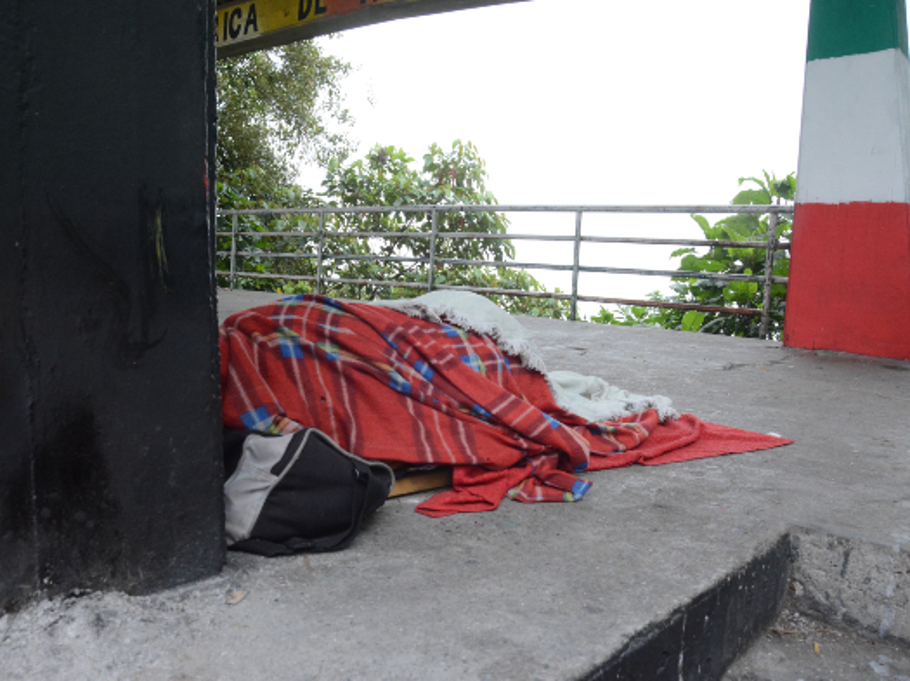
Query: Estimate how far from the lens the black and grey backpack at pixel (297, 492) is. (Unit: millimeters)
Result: 2410 mm
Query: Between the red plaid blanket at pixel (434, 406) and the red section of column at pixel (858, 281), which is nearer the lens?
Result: the red plaid blanket
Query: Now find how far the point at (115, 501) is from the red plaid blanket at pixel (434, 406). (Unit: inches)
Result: 38.5 in
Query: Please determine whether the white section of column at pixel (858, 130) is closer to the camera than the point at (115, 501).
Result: no
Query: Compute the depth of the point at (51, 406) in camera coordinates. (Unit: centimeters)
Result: 212.7 cm
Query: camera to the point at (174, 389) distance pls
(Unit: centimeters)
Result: 222.8 cm
